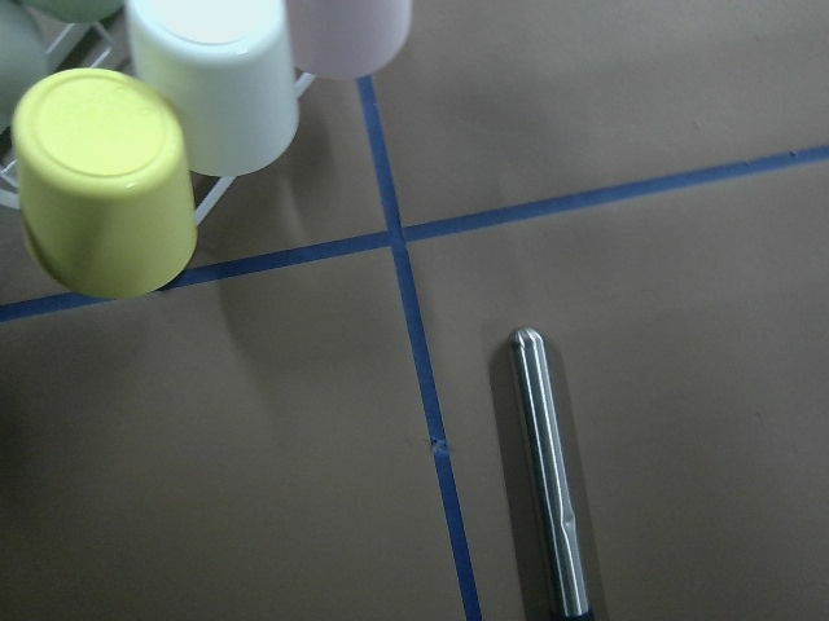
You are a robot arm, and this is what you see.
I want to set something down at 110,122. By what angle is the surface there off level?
26 deg
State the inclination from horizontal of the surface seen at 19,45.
81 deg
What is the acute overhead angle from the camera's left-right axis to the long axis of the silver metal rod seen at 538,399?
80 deg
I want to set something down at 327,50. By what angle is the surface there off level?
83 deg
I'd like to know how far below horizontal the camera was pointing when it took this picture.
87 deg
